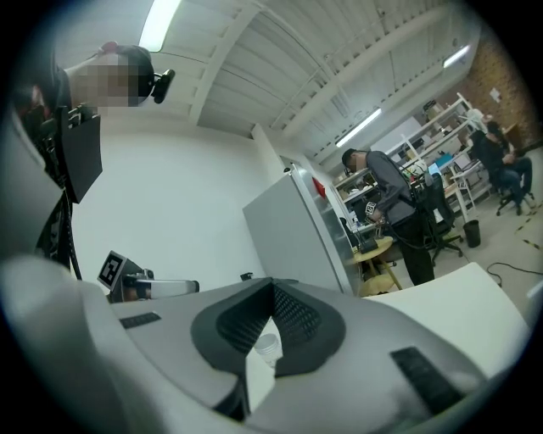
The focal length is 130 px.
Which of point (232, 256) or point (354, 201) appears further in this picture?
point (354, 201)

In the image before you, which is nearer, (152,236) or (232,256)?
(152,236)

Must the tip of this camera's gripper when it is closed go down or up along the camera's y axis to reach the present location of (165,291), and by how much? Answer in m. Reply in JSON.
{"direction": "down", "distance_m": 0.069}

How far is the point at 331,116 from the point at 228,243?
284.5cm

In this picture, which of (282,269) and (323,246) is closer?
(323,246)

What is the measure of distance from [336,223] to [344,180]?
7.834 feet

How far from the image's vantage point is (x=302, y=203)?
72.0 centimetres

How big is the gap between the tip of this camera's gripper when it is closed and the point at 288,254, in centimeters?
73.1

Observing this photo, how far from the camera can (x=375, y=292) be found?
40.89 inches

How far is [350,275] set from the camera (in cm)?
63.3

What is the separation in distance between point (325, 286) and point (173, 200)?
1.184 metres

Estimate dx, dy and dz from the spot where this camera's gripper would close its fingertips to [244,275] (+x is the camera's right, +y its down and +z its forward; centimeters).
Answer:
(-18.1, 38.4, 78.5)

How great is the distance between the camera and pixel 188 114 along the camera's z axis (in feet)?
4.093

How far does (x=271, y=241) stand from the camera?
877 millimetres

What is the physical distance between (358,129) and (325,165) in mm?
1494

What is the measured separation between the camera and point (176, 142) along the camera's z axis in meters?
1.039

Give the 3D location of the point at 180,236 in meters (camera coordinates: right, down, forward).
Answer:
(-0.619, 0.140, 0.778)

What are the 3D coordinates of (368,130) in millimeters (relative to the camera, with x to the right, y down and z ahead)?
(2334, -2018, 2300)

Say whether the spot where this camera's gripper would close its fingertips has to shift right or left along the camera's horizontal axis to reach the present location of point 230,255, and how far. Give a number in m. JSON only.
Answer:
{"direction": "left", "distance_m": 0.297}

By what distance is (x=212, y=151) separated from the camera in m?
1.282

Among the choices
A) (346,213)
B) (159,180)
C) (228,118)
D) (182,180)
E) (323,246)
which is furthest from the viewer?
(346,213)

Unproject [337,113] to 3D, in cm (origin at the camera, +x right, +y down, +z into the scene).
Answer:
(130.0, -199.8, 195.5)

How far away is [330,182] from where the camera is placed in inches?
124.20

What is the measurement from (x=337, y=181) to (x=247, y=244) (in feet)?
8.982

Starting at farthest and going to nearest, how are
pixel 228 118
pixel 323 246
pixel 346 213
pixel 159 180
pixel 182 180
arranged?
pixel 346 213
pixel 228 118
pixel 182 180
pixel 159 180
pixel 323 246

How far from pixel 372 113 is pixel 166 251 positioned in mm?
3390

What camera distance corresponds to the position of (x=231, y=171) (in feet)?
4.299
